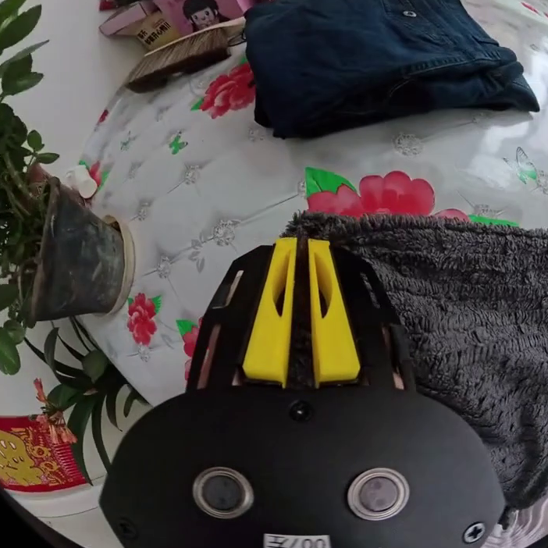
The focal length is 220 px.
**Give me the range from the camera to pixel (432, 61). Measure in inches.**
Roughly 3.7 inches from the viewpoint.

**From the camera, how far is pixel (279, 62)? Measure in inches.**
Maybe 5.9 inches.

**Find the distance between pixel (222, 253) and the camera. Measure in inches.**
Approximately 9.2 inches.

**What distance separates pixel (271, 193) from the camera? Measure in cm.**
It's roughly 21.4 centimeters from the lens.

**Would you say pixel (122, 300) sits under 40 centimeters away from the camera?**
yep

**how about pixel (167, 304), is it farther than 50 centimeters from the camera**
nope

